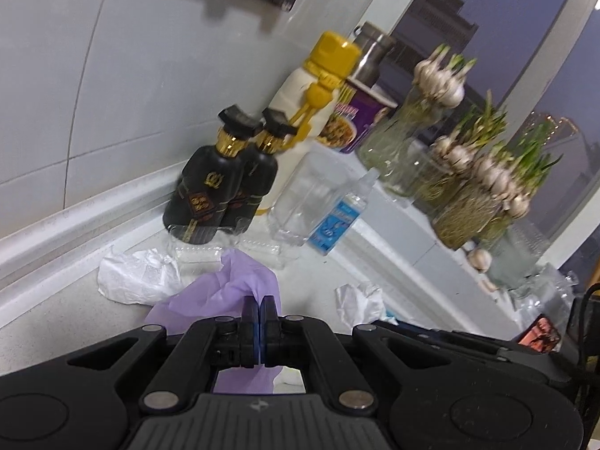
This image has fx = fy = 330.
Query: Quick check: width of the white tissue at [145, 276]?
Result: 4.2 centimetres
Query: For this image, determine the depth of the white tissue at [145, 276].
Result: 24.7 centimetres
